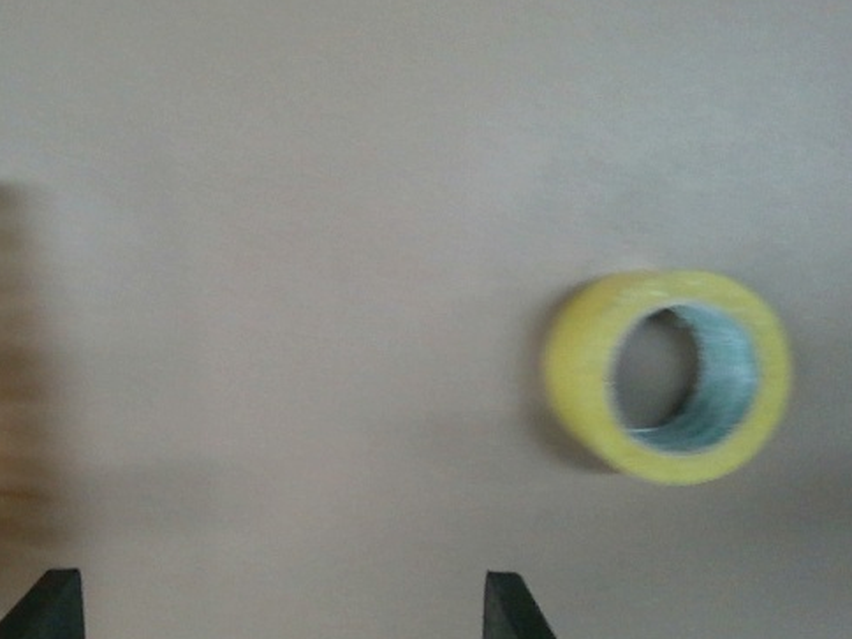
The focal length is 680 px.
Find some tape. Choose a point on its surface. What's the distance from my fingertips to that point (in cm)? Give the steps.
Where the fingertips would meet: pixel (283, 612), depth ≈ 16.4 cm
Tape: pixel (733, 407), depth ≈ 36.6 cm
Forward = object depth - fingertip depth = 36.6 - 16.4 = 20.2 cm
Right of the fingertips ≈ 23.0 cm
Down from the fingertips ≈ -3.4 cm
Distance = sqrt(forward^2 + right^2 + down^2) = sqrt(20.2^2 + 23.0^2 + (-3.4)^2) = 30.8 cm
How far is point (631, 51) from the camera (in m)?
0.368
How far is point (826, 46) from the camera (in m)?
0.367
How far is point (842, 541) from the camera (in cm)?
40.2
